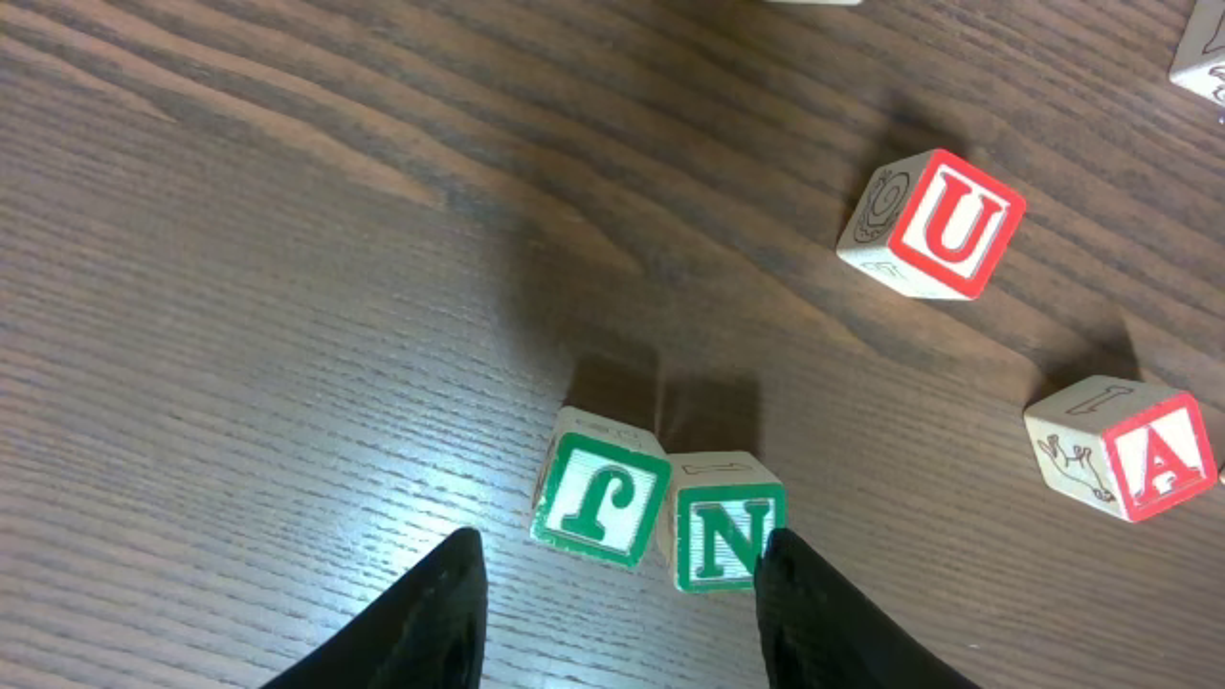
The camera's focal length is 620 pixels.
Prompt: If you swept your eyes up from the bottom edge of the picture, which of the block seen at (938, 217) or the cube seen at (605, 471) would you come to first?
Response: The cube.

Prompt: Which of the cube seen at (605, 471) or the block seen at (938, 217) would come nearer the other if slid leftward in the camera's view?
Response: The block.

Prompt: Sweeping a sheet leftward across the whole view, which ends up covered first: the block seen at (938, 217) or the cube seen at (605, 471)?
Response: The block.

